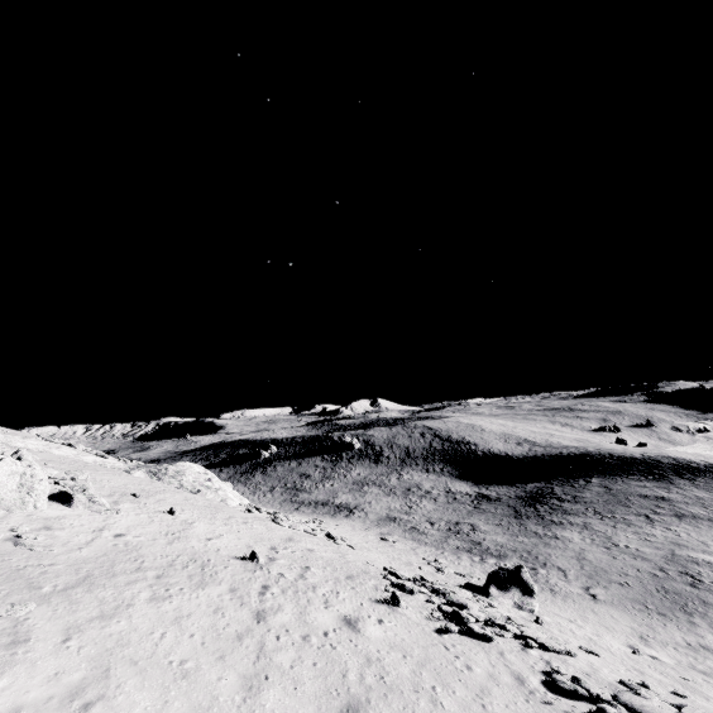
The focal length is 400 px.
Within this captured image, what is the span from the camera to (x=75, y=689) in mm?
8835

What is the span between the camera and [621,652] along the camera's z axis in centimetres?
1887

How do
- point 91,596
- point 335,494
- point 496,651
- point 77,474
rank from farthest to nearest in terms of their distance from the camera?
point 335,494 → point 77,474 → point 496,651 → point 91,596

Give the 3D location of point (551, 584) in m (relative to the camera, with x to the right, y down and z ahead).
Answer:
(14.48, 16.98, 29.40)

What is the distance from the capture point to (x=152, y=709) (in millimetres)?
8686

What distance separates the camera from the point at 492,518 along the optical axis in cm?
5249

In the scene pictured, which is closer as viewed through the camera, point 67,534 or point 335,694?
point 335,694

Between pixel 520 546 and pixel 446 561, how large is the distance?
9.63 m

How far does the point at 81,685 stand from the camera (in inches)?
354

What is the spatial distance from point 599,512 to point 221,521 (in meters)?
45.5

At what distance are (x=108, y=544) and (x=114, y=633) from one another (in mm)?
7218

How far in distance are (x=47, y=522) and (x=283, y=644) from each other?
41.6 feet

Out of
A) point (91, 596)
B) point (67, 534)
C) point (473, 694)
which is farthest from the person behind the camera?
point (67, 534)

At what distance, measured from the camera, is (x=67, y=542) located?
643 inches

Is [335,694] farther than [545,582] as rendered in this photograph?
No

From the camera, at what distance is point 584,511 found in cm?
4965

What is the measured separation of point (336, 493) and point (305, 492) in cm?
662

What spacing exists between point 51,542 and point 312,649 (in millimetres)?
11311

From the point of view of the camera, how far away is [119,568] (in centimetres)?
1517

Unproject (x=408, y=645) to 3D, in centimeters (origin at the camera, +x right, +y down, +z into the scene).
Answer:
(179, 980, 1349)

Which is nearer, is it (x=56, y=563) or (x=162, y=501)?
(x=56, y=563)

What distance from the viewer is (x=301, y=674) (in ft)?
35.7

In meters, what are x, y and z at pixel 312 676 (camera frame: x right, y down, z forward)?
(-1.16, 8.70, 10.84)
